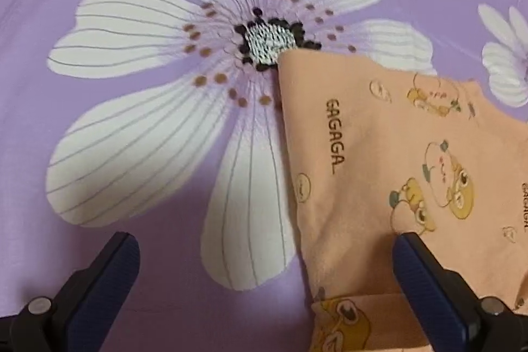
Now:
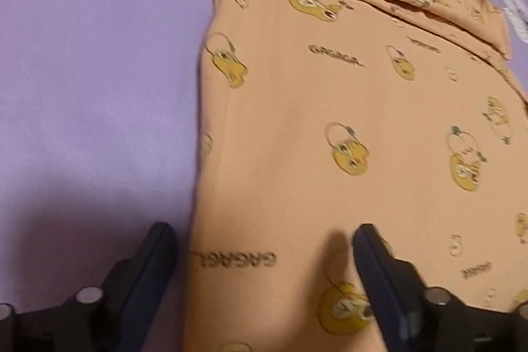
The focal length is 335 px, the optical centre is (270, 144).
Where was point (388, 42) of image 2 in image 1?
out of view
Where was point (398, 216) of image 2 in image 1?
out of view
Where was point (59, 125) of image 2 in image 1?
out of view
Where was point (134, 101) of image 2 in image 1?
out of view
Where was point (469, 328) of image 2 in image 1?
on the gripper
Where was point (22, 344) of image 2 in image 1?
on the gripper
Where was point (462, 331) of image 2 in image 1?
on the gripper
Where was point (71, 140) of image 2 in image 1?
out of view
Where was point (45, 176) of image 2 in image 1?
out of view
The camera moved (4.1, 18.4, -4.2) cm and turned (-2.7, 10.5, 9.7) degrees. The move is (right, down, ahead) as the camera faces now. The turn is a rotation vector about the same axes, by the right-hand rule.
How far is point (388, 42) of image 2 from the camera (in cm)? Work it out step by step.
Match in image 1: out of view, so can't triangulate
Depth by eye ≈ 20.5 cm
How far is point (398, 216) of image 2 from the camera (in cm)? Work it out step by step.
Match in image 1: out of view, so can't triangulate
Depth by eye ≈ 14.9 cm
